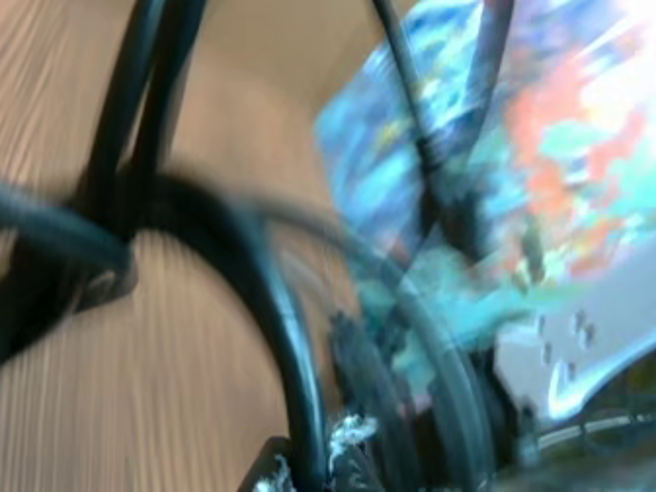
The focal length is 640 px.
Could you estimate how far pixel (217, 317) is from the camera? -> 0.536 m
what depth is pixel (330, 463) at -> 0.083 m
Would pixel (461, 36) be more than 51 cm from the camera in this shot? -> Yes
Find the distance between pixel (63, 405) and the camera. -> 0.397 m
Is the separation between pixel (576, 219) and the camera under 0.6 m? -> No
